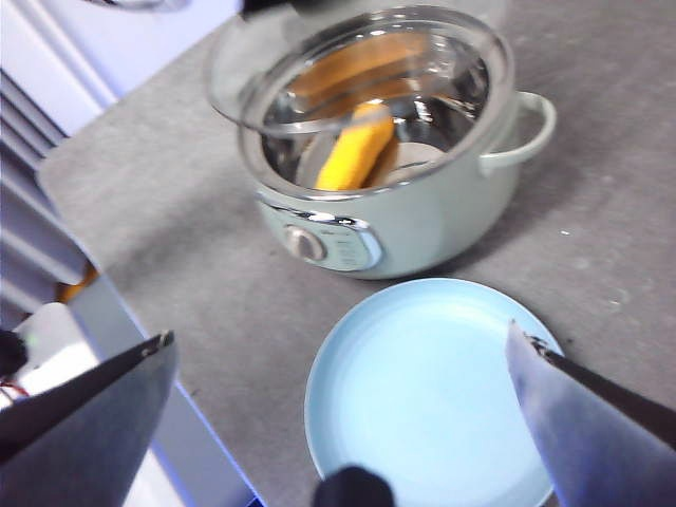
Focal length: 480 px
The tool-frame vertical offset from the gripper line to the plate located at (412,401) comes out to 174 millimeters down.
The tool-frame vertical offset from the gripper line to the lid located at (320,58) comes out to 80 millimeters up.
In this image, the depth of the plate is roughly 377 millimeters.
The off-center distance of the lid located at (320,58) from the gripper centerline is 25 millimeters left.
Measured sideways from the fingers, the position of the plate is 53 millimeters right.
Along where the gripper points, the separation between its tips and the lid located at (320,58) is 394 millimeters.
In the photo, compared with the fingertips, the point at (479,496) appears lower.
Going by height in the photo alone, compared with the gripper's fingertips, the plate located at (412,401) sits lower.
